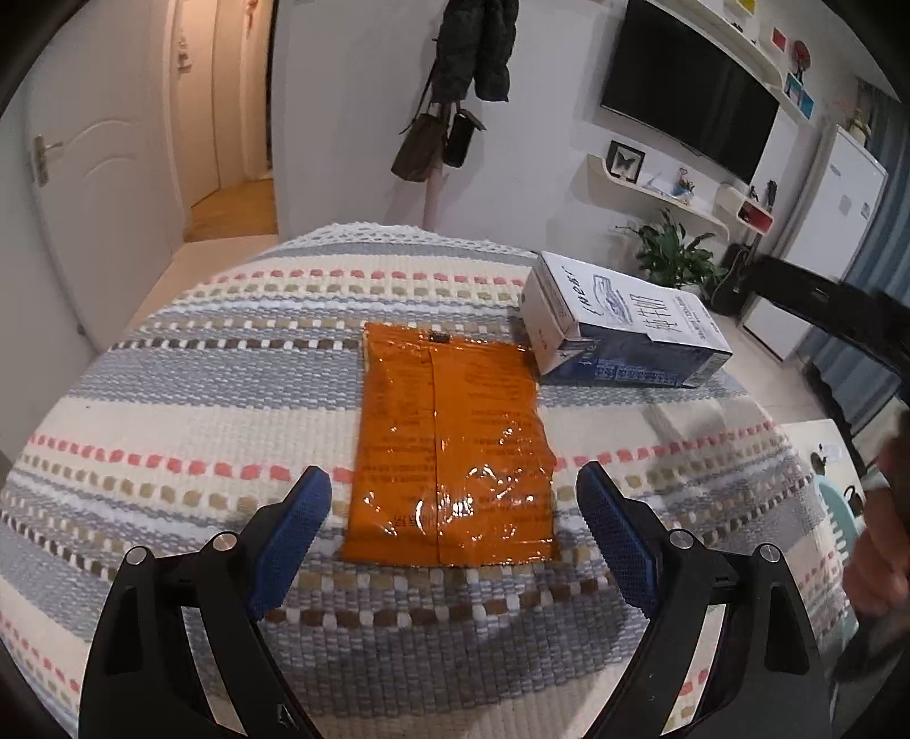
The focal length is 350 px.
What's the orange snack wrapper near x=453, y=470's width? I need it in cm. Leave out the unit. 7.9
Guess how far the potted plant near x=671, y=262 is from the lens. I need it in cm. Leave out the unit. 135.6
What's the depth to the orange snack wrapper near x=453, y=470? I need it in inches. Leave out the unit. 5.0
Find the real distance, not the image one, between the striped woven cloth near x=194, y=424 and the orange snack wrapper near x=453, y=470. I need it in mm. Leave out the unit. 118
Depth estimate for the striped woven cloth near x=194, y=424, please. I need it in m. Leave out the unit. 0.125
